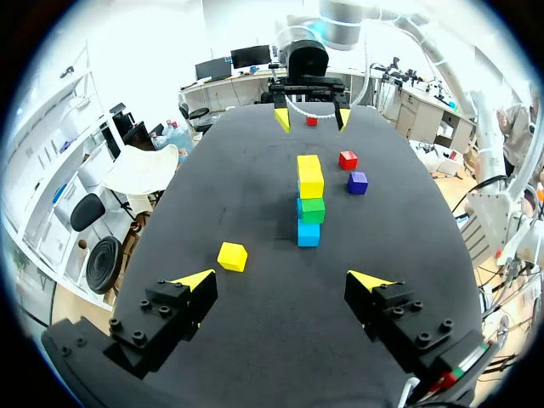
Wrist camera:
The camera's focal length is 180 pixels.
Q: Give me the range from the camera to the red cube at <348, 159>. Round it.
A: 0.35 meters
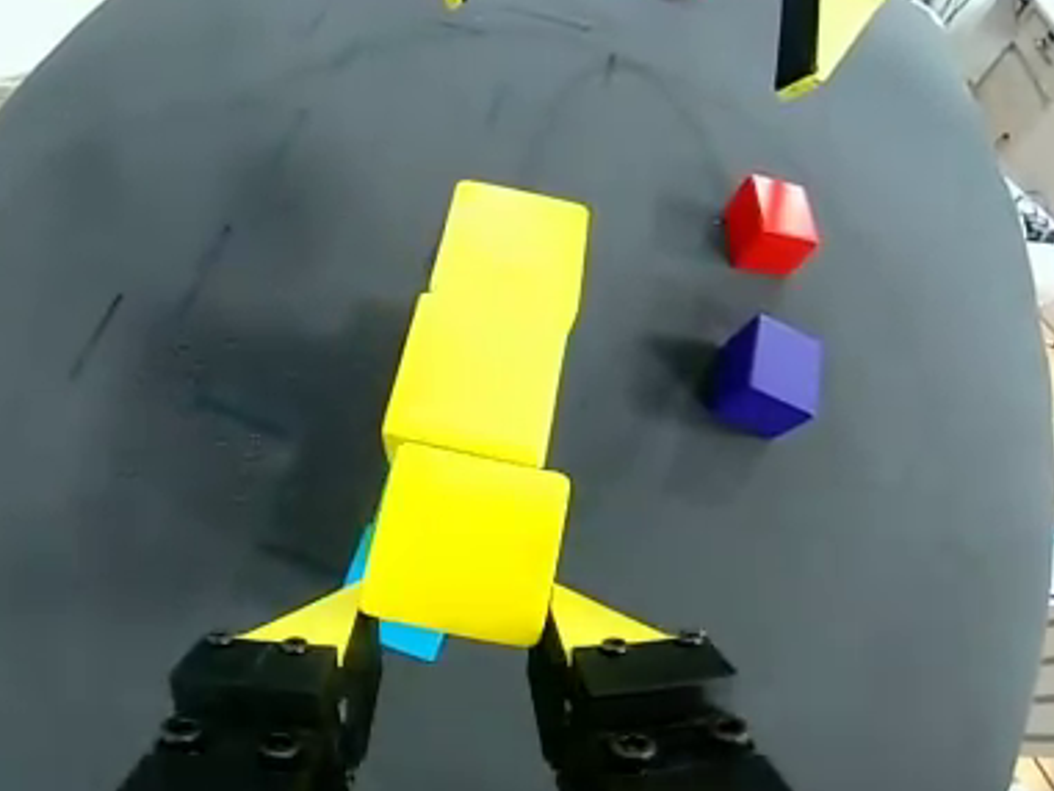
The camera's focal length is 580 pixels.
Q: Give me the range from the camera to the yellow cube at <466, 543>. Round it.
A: 0.10 meters
